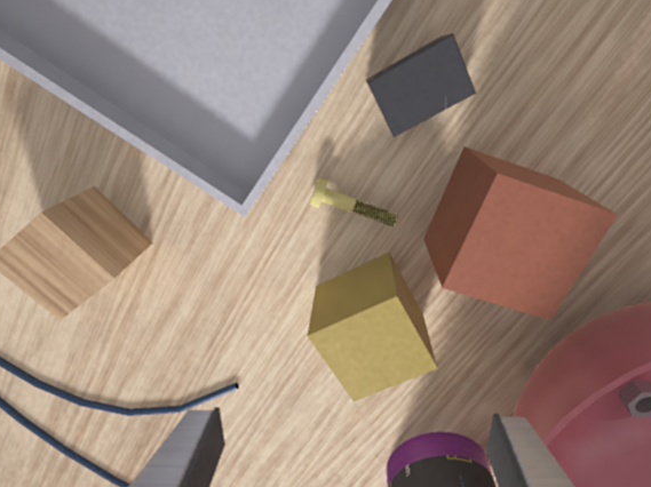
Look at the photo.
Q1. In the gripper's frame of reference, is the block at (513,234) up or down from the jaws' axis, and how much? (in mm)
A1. up 30 mm

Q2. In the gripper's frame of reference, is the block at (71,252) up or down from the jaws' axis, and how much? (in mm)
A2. up 19 mm

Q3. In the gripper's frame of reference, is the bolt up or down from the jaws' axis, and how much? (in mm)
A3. up 30 mm

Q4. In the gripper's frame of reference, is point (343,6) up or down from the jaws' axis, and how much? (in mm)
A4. up 99 mm

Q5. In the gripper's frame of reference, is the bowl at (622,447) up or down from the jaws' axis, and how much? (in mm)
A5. down 107 mm

